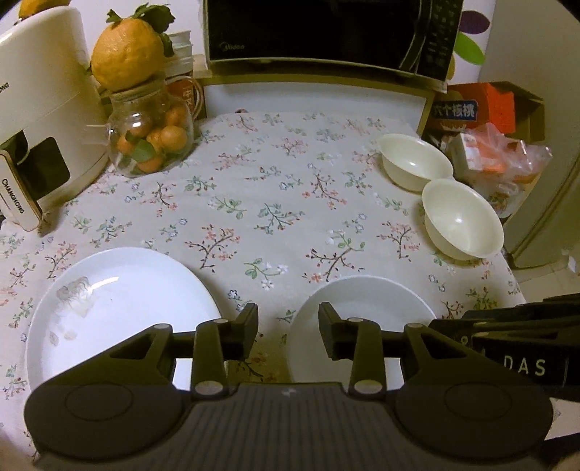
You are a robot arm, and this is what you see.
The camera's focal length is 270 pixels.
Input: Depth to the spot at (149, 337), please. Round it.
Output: 8 cm from the camera.
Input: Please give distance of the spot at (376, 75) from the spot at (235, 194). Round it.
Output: Best guess: 42 cm.
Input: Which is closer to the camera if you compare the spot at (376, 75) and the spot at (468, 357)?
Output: The spot at (468, 357) sits closer.
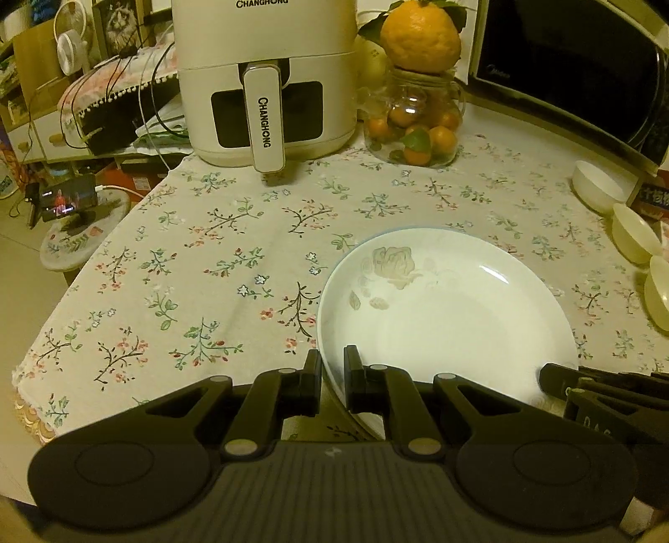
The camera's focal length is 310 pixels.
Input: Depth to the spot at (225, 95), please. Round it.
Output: 29 cm from the camera.
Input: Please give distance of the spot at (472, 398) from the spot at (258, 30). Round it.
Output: Best guess: 36 cm.
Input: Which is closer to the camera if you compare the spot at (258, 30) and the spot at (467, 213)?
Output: The spot at (258, 30) sits closer.
